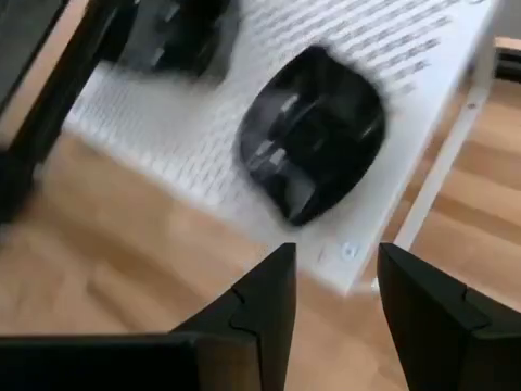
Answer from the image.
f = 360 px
Q: Shift needed to aim at the glossy black wavy-rimmed mini plate at pixel (313, 129), excluding any forward motion?
A: 0.3 inches to the left; 0.8 inches up.
Q: Report the distance the glossy black wavy-rimmed mini plate at pixel (313, 129) lies ahead of the fingertips along the gripper's heading.
A: 4.1 inches.
